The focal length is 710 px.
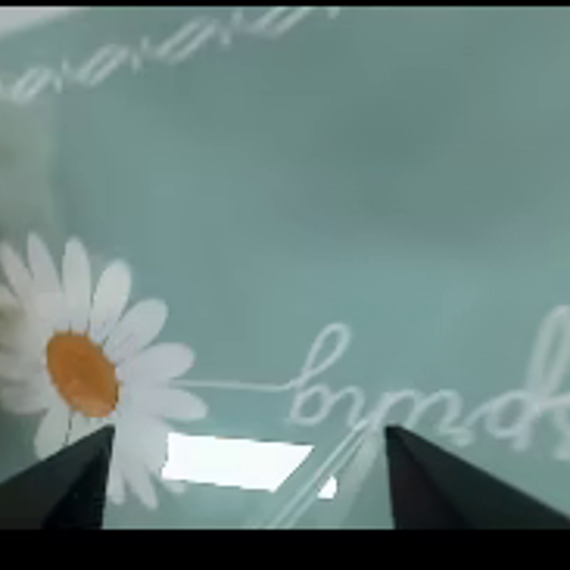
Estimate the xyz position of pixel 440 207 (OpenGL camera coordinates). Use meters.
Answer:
(0.042, 0.021, -0.197)

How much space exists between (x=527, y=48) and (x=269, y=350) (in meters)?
0.12

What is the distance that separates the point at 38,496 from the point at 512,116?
0.462 feet

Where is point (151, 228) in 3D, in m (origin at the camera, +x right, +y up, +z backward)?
(-0.047, 0.020, -0.249)

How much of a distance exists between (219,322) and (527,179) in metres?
0.11

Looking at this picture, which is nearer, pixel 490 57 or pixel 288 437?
pixel 490 57

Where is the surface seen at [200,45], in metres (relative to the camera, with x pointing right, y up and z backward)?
(-0.025, 0.072, -0.215)

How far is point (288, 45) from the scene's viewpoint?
0.20 metres

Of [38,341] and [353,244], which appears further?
[38,341]

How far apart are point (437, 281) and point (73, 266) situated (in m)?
0.14

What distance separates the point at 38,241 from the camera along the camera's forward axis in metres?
0.28

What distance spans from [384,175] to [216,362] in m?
0.09

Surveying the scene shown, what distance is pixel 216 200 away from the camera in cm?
23.2

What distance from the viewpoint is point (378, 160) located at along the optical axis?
0.20m

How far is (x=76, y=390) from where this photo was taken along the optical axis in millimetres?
293

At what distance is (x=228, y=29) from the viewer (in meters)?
0.21

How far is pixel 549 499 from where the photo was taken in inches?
8.30

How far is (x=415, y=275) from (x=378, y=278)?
1.2cm

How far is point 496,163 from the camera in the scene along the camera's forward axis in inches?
7.34

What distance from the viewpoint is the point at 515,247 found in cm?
19.1
